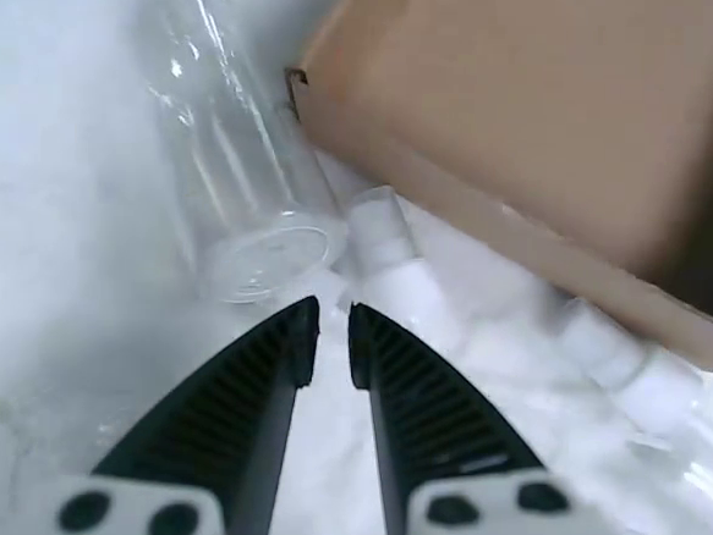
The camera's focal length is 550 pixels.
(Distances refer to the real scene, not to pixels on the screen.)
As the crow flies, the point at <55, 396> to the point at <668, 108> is 24.0 cm.
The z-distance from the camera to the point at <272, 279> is 18.9 cm.
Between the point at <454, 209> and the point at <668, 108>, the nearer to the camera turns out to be the point at <454, 209>.
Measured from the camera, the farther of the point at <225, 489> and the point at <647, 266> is the point at <647, 266>.
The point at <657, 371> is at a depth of 17.3 cm.
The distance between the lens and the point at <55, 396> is 18.1 cm.
